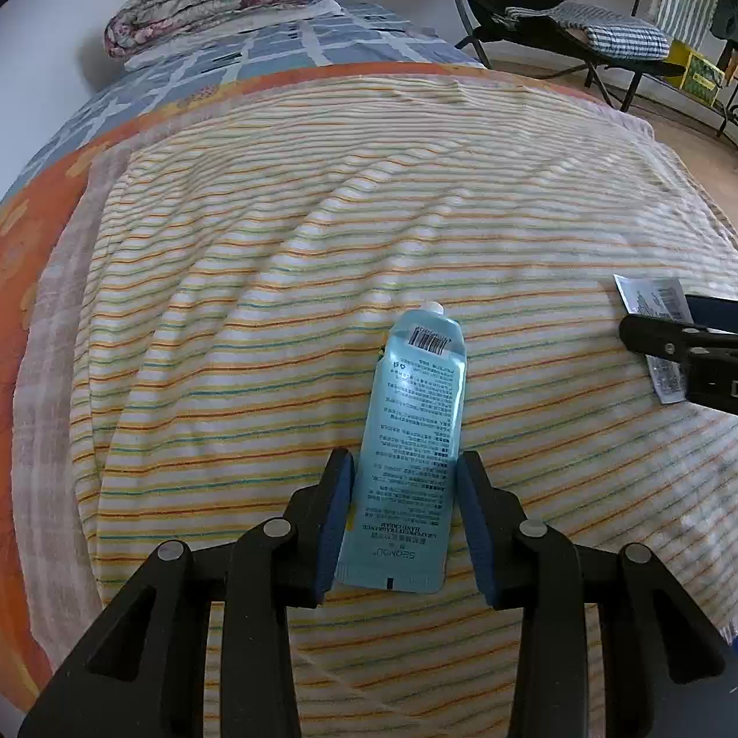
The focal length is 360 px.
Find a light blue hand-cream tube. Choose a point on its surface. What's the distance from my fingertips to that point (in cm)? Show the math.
Where the fingertips would meet: pixel (401, 463), depth ~ 13.1 cm
Light blue hand-cream tube: pixel (395, 539), depth ~ 10.6 cm
Ahead = object depth - fingertip depth = 10.6 - 13.1 = -2.5 cm
Right of the fingertips ~ -0.2 cm
Down from the fingertips ~ 2.0 cm
Straight-line distance = sqrt(ahead**2 + right**2 + down**2) = sqrt((-2.5)**2 + (-0.2)**2 + 2.0**2) = 3.2 cm
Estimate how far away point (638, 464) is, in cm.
13.0
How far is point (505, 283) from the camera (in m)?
0.16
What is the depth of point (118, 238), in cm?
16.2
